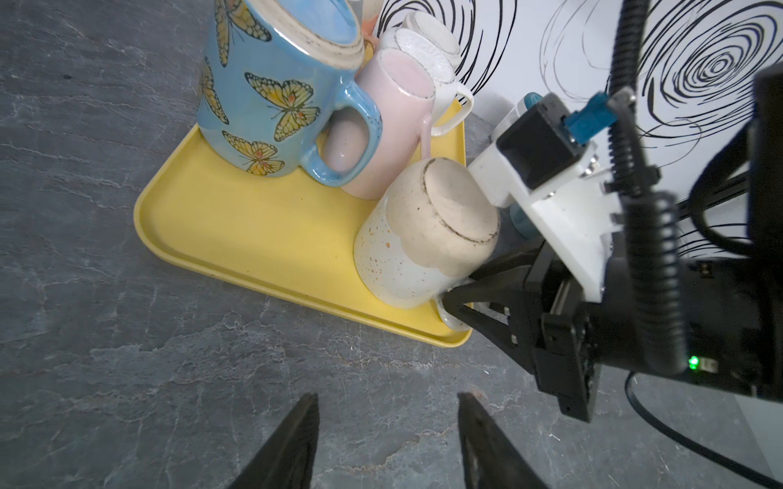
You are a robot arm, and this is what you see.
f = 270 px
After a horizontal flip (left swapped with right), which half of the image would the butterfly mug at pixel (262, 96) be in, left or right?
right
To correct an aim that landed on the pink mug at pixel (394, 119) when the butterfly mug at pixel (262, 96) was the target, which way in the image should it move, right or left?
left
